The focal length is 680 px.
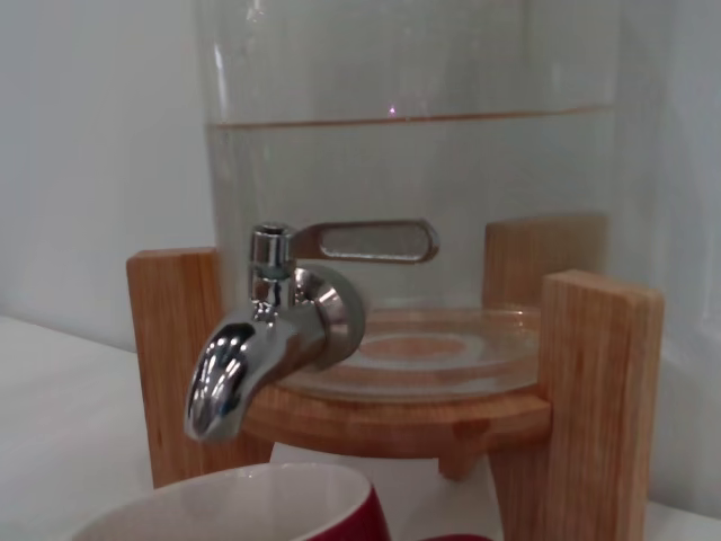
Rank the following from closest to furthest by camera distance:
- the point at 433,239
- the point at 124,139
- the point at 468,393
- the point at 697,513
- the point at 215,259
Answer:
the point at 433,239, the point at 468,393, the point at 215,259, the point at 697,513, the point at 124,139

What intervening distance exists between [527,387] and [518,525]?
50 millimetres

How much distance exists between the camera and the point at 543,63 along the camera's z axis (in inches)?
9.31

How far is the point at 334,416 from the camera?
0.210 meters

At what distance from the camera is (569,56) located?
25.8cm

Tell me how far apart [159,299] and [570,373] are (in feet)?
0.501

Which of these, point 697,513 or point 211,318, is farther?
point 697,513

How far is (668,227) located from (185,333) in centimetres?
21.7

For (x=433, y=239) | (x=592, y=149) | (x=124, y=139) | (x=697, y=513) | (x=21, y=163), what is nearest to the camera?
(x=433, y=239)

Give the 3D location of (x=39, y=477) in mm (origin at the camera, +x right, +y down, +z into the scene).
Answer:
(-183, 114, 384)

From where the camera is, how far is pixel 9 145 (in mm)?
618

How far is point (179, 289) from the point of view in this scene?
0.261 meters

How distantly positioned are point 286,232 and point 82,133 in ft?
1.417

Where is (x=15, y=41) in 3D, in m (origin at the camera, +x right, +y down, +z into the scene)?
(-0.295, -0.194, 0.574)

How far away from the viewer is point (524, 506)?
0.228 m

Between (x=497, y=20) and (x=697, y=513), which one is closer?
(x=497, y=20)

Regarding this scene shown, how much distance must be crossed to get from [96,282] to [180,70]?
0.219 m

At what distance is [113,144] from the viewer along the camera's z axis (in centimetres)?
53.0

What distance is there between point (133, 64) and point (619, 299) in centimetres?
41.8

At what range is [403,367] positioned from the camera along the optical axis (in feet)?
0.729

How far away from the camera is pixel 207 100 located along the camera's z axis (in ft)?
1.502

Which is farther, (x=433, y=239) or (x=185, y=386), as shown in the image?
(x=185, y=386)

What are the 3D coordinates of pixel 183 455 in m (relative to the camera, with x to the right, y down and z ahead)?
(-0.074, 0.073, 0.273)
